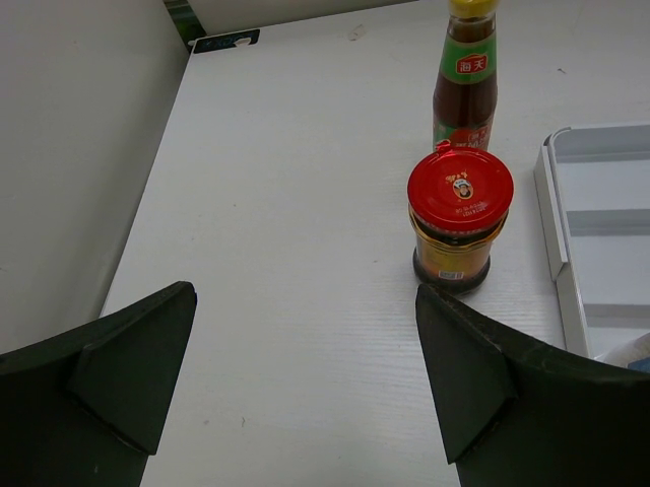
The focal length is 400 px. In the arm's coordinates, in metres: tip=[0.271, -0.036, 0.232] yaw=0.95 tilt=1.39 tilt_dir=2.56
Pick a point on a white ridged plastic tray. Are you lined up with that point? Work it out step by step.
White ridged plastic tray: at (592, 169)
Going straight down, the gripper lands at: (365, 390)
Offset right in the picture ≈ 0.228 m
Offset up in the picture ≈ 0.189 m
Picture right, in the arm's axes = (cos(yaw), sin(yaw)) = (cos(0.95), sin(0.95)) = (0.582, 0.813)
Picture up, in the arm's axes = (-sin(yaw), cos(yaw)) = (-0.813, 0.582)
Move = offset right × picture right + offset up × picture up = 0.228 × (0.582, 0.813) + 0.189 × (-0.813, 0.582) = (-0.021, 0.295) m
New position = tip + move = (0.271, -0.036) + (-0.021, 0.295) = (0.250, 0.259) m
Length of the move = √((-0.021)² + 0.295²) = 0.296 m
Lined up (within 0.02 m)? 0.296 ≥ 0.02, so no
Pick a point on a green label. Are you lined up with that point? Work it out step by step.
Green label: at (465, 63)
Going straight down, the gripper lands at: (365, 390)
Offset right in the picture ≈ 0.101 m
Offset up in the picture ≈ 0.205 m
Picture right, in the arm's axes = (cos(yaw), sin(yaw)) = (cos(0.95), sin(0.95)) = (0.582, 0.813)
Picture up, in the arm's axes = (-sin(yaw), cos(yaw)) = (-0.813, 0.582)
Move = offset right × picture right + offset up × picture up = 0.101 × (0.582, 0.813) + 0.205 × (-0.813, 0.582) = (-0.108, 0.201) m
New position = tip + move = (0.271, -0.036) + (-0.108, 0.201) = (0.163, 0.165) m
Length of the move = √((-0.108)² + 0.201²) = 0.228 m
Lined up (within 0.02 m)? 0.228 ≥ 0.02, so no
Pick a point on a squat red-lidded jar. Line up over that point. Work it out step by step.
Squat red-lidded jar: at (461, 188)
Going straight down, the gripper lands at: (365, 390)
Offset right in the picture ≈ 0.082 m
Offset up in the picture ≈ 0.100 m
Picture right, in the arm's axes = (cos(yaw), sin(yaw)) = (cos(0.95), sin(0.95)) = (0.582, 0.813)
Picture up, in the arm's axes = (-sin(yaw), cos(yaw)) = (-0.813, 0.582)
Move = offset right × picture right + offset up × picture up = 0.082 × (0.582, 0.813) + 0.100 × (-0.813, 0.582) = (-0.034, 0.125) m
New position = tip + move = (0.271, -0.036) + (-0.034, 0.125) = (0.237, 0.089) m
Length of the move = √((-0.034)² + 0.125²) = 0.130 m
Lined up before moving (within 0.02 m)? 0.130 ≥ 0.02, so no
